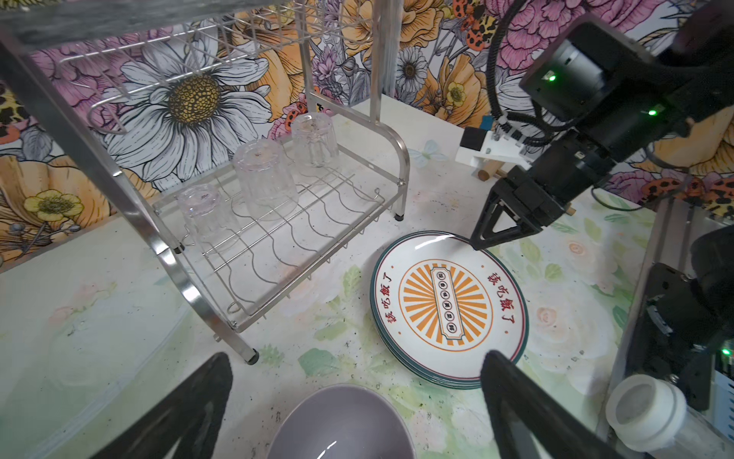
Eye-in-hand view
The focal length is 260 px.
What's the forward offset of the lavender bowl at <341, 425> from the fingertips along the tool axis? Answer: Approx. 73 millimetres
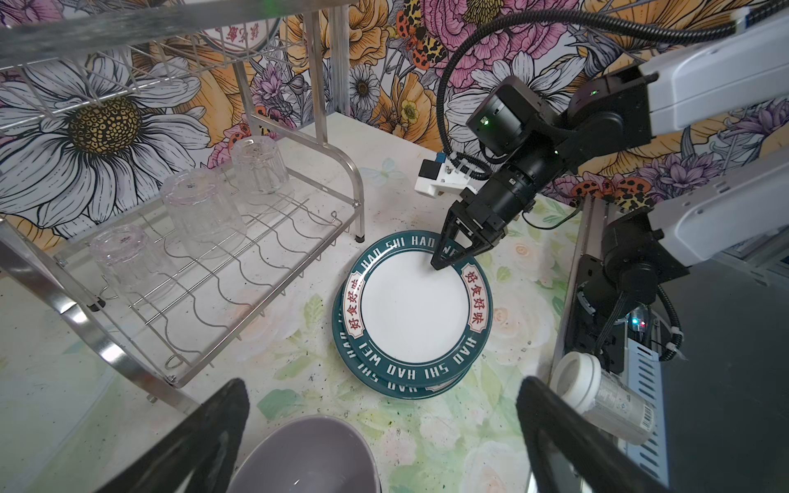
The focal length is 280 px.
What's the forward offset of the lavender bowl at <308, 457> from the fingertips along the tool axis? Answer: Approx. 83 millimetres
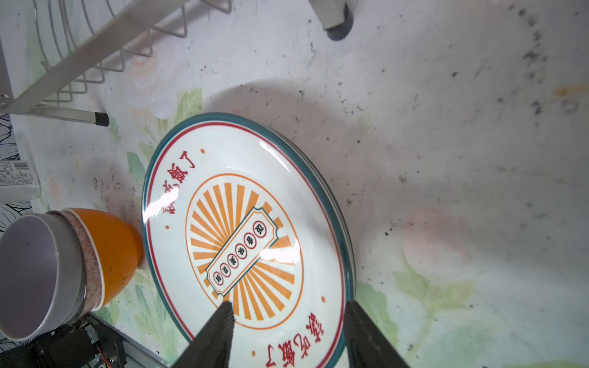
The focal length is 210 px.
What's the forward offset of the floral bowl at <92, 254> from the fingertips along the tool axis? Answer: Approx. 103 millimetres
